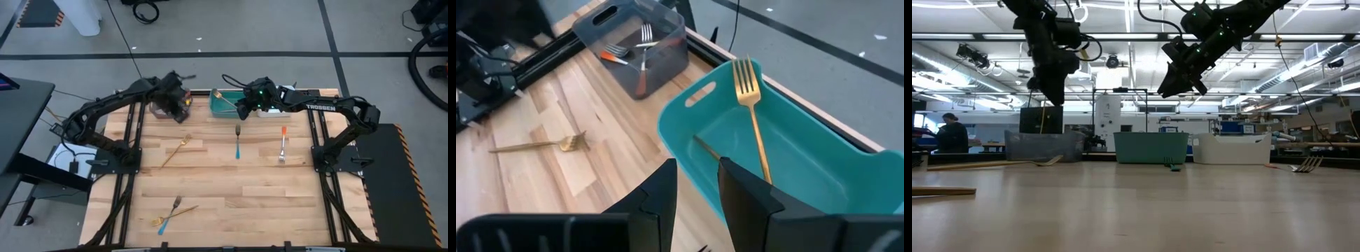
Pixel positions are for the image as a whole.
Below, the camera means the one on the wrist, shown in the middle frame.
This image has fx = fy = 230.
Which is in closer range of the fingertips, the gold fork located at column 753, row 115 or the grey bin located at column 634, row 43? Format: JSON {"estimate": "gold fork"}
